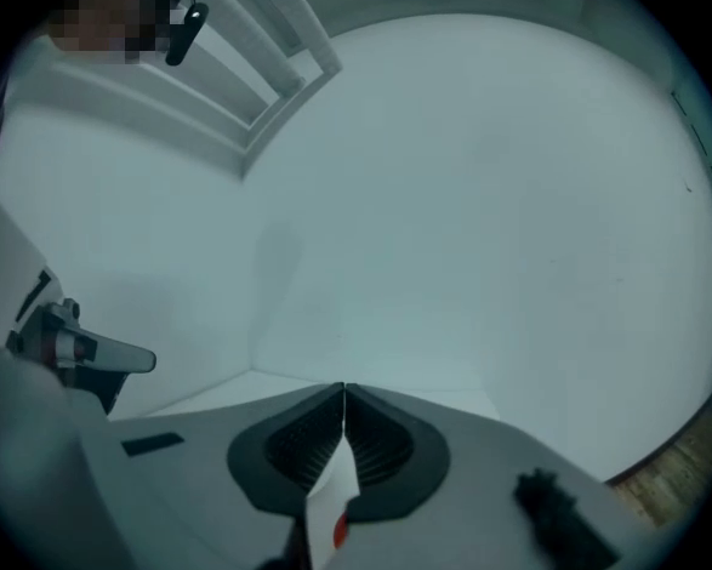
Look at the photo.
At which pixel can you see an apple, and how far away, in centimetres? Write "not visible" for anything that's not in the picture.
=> not visible
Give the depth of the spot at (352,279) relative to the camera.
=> 49.1 cm
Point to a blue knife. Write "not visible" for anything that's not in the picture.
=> not visible
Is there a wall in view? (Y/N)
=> Y
